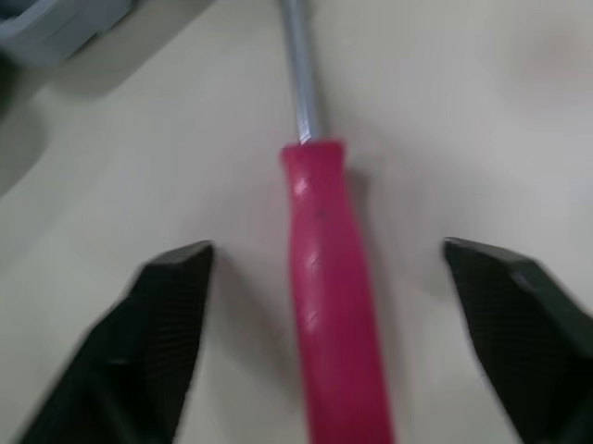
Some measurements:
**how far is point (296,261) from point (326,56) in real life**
~6.3 centimeters

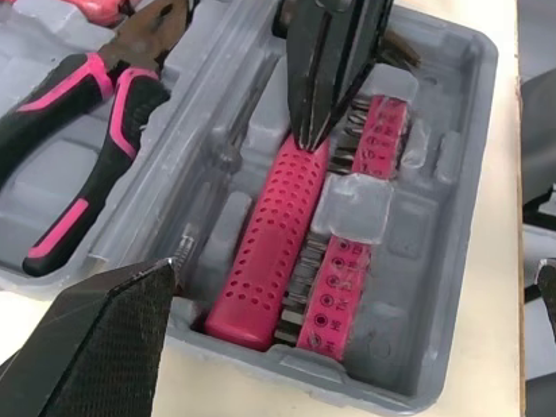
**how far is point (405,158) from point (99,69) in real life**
~13.5 centimeters

